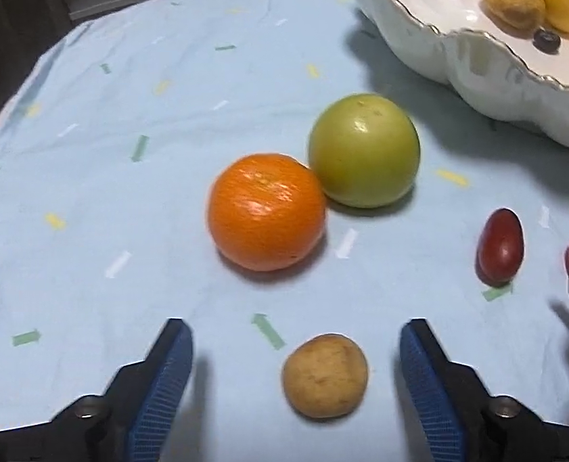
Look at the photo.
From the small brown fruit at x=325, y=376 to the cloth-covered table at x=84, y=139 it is nineteen centimetres.
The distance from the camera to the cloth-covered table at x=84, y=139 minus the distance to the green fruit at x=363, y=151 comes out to seven centimetres.
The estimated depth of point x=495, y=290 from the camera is fifteen centimetres.
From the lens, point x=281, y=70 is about twenty-five centimetres away.
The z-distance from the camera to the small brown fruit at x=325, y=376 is eleven centimetres.
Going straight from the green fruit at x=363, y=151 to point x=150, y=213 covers ten centimetres.
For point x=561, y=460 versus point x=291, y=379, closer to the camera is point x=561, y=460.
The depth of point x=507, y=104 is sixteen centimetres.
